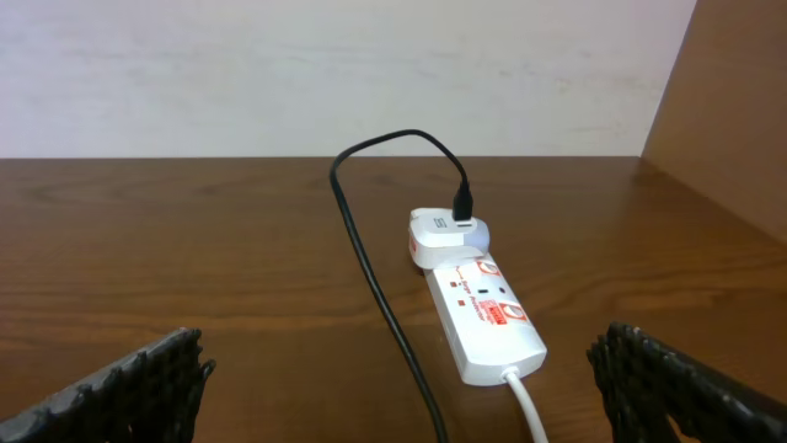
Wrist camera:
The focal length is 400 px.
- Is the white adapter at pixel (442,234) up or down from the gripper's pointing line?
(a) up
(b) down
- (b) down
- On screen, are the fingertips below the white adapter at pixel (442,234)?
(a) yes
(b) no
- (a) yes
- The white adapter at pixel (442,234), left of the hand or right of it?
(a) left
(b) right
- (b) right
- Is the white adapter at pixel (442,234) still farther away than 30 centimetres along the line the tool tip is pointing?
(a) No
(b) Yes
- (a) No
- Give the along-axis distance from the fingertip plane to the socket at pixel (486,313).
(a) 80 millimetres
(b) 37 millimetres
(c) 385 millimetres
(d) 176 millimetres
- (d) 176 millimetres
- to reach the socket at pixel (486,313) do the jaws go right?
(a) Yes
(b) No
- (a) Yes
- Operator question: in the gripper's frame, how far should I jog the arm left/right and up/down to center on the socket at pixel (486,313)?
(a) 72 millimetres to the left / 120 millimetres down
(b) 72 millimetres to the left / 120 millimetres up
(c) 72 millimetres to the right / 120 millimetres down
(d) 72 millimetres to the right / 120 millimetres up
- (c) 72 millimetres to the right / 120 millimetres down
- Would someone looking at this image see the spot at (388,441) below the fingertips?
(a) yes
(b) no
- (a) yes
